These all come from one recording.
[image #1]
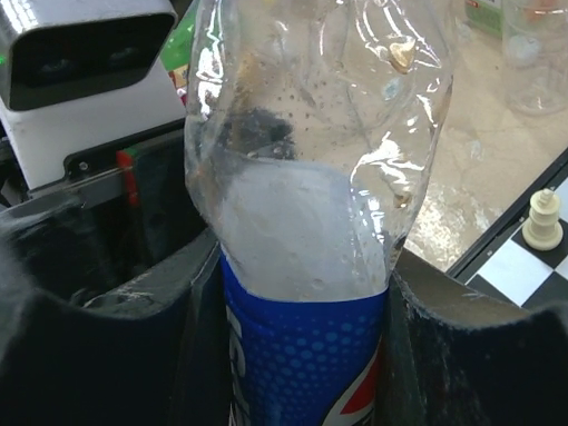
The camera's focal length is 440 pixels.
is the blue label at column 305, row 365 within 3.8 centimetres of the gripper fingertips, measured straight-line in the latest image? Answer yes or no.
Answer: no
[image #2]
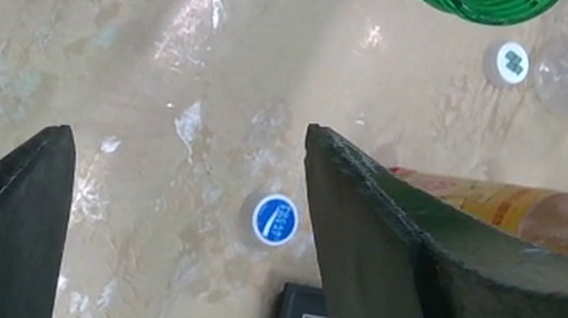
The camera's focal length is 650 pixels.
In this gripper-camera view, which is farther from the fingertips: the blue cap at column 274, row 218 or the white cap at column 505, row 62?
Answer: the white cap
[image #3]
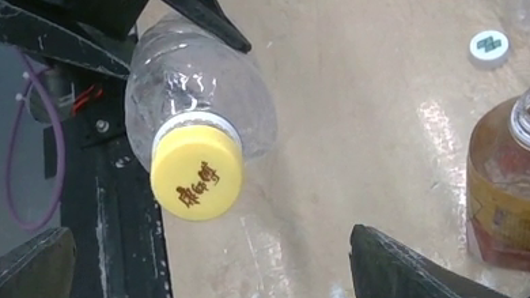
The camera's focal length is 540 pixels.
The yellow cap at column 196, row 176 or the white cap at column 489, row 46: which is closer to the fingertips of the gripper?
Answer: the yellow cap
